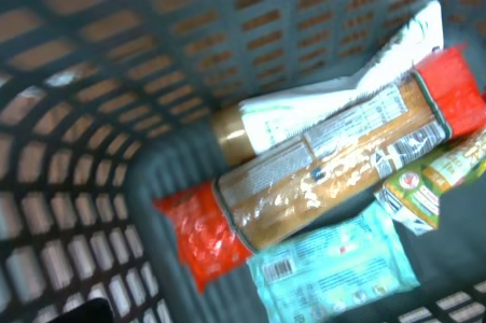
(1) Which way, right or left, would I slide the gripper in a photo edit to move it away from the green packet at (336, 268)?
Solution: left
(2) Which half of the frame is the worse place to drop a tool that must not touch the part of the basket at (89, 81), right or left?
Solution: left
